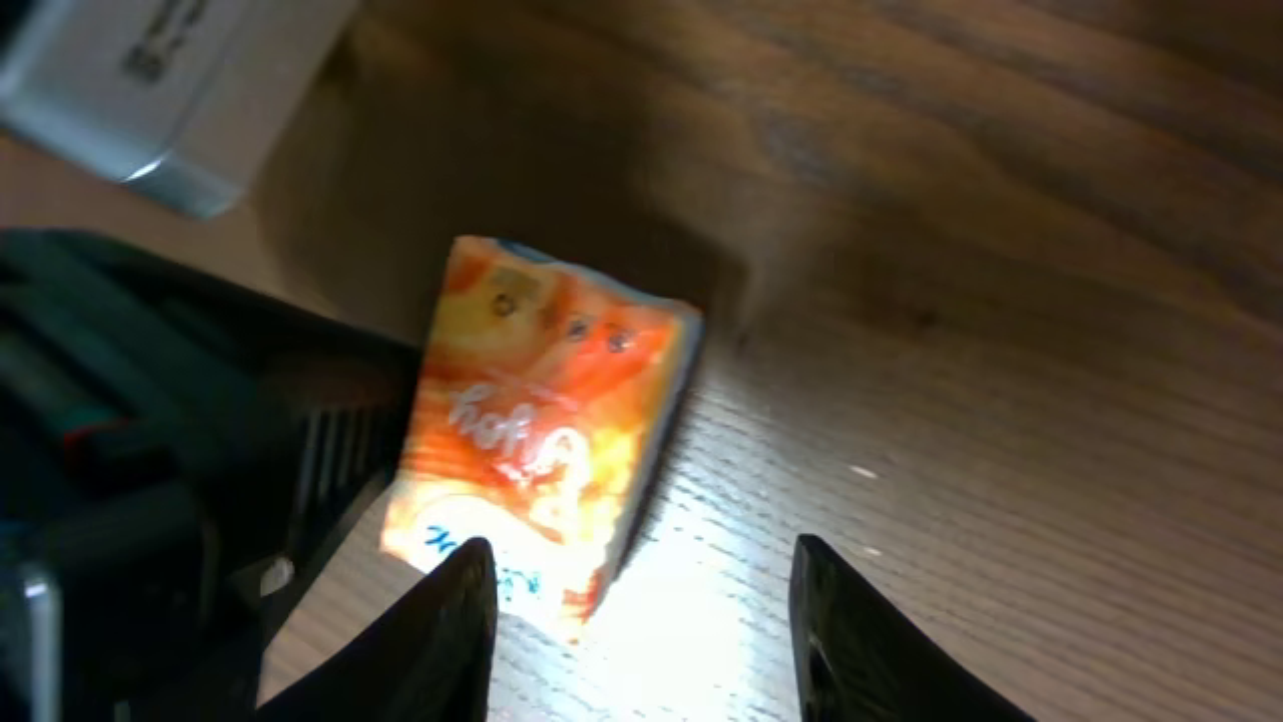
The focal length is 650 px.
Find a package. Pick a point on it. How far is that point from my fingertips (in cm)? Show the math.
Where the fingertips would meet: at (634, 597), depth ≈ 9.5 cm
Package: at (558, 357), depth ≈ 12.8 cm
Forward = object depth − fingertip depth = 12.8 − 9.5 = 3.3 cm
Right of the fingertips ≈ -1.5 cm
Down from the fingertips ≈ -3.5 cm
Total distance = √(forward² + right² + down²) = √(3.3² + (-1.5)² + (-3.5)²) = 5.0 cm
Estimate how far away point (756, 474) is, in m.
0.15
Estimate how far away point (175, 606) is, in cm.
7.0
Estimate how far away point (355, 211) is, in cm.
17.4
